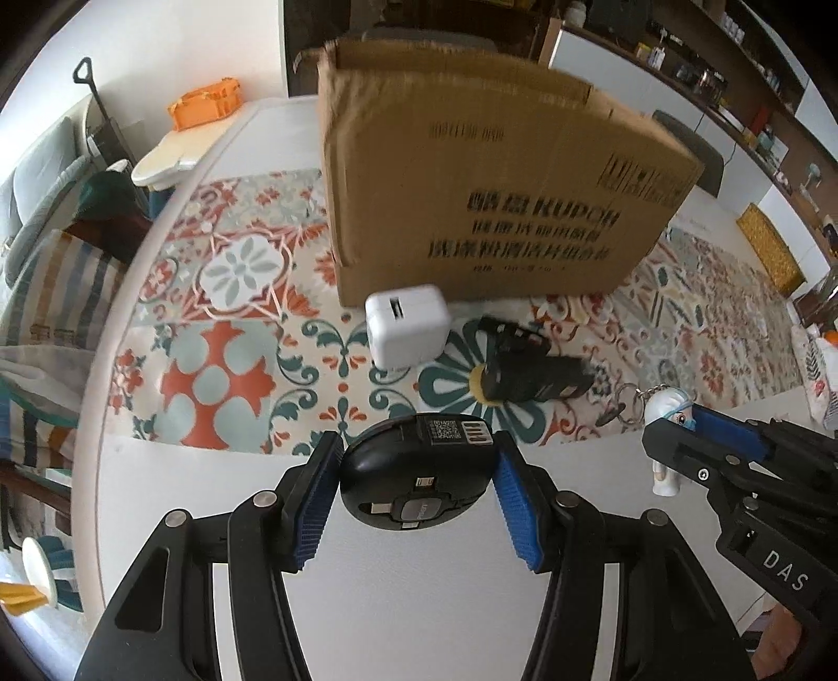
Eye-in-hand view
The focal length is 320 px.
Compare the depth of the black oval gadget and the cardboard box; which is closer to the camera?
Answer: the black oval gadget
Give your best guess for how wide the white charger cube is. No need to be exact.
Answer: roughly 5 cm
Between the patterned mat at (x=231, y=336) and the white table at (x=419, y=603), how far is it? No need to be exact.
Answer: roughly 21 cm
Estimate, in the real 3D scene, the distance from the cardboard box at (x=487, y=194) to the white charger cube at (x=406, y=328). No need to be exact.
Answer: roughly 8 cm
